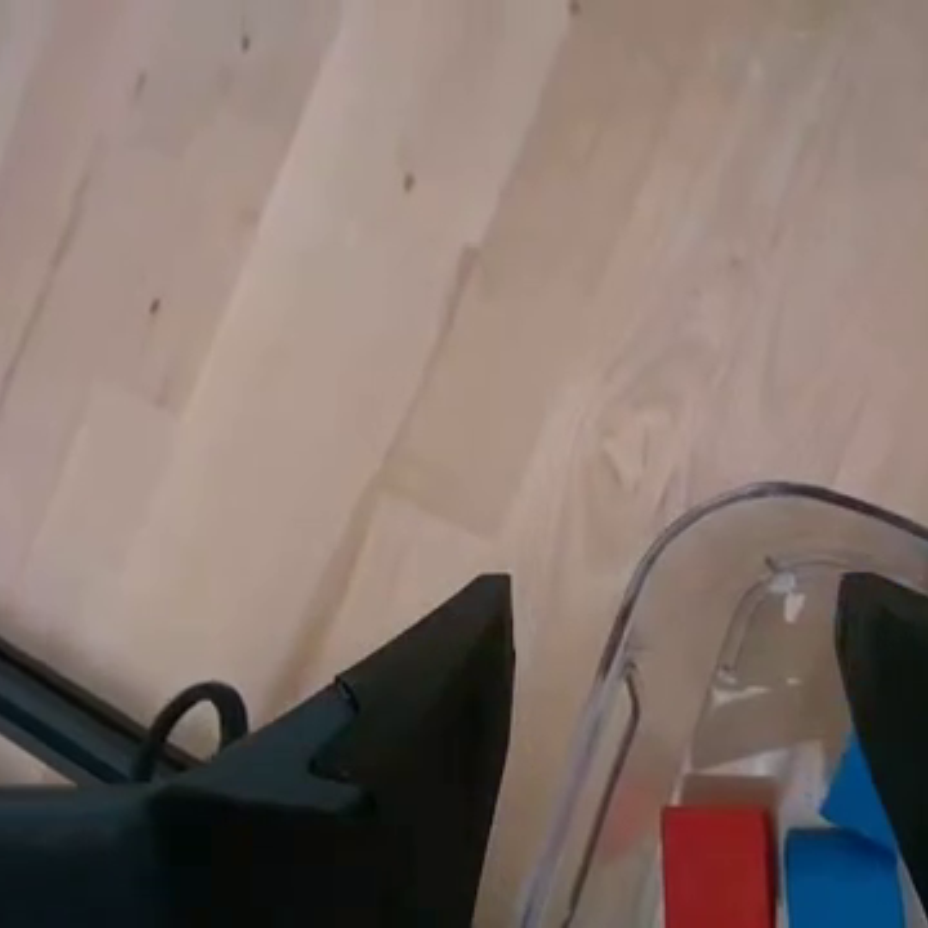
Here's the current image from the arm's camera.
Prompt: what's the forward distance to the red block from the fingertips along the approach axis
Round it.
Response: 0.08 m

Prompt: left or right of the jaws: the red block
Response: right

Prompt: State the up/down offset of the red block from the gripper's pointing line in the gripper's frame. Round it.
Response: down: 0.12 m

